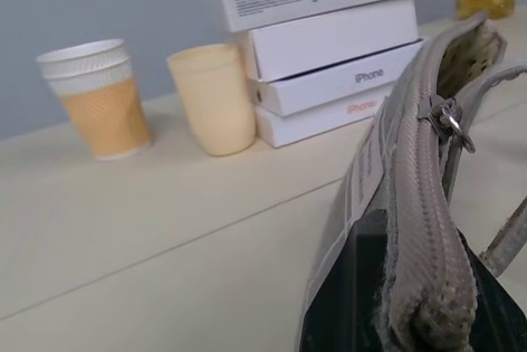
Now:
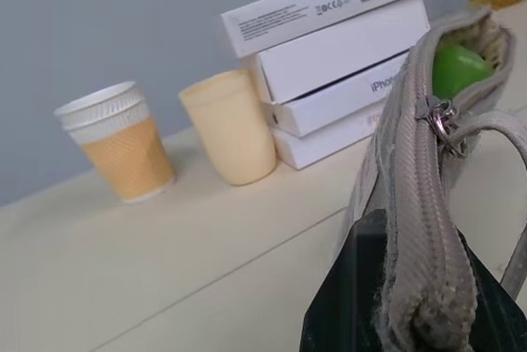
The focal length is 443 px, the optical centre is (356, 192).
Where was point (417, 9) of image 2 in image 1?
[407, 10]
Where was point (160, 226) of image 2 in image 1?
[133, 186]
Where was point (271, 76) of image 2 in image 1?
[261, 54]
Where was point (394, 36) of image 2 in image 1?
[383, 32]
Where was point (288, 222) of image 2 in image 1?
[263, 196]
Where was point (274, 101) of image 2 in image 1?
[260, 78]
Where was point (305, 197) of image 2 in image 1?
[281, 174]
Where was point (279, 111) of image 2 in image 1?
[264, 89]
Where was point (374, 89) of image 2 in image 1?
[358, 81]
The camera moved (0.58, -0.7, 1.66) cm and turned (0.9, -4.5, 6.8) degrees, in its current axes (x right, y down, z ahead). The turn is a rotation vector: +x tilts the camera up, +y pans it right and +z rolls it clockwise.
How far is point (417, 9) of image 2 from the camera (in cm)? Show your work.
In image 1: (407, 10)
Lens distortion: small
Without the rotation = (407, 10) rotated by (-0.9, 4.5, -6.8) degrees = (420, 9)
Shift in x = 420 - 417 = 3 px, too small to triangulate
Depth: about 38.6 cm
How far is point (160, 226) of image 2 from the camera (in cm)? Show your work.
In image 1: (133, 186)
Lens distortion: small
Without the rotation = (133, 186) rotated by (-0.9, 4.5, -6.8) degrees = (176, 217)
Shift in x = 176 - 160 = 16 px
Pixels from centre = 176 - 356 = -180 px
Depth = (focal length * move right - pixels from centre * move ahead) / shift = (443 * 0.58 - (-180) * 1.66) / 16 = (256.94 - (-298.8)) / 16 = 555.74 / 16 = 34.7 cm
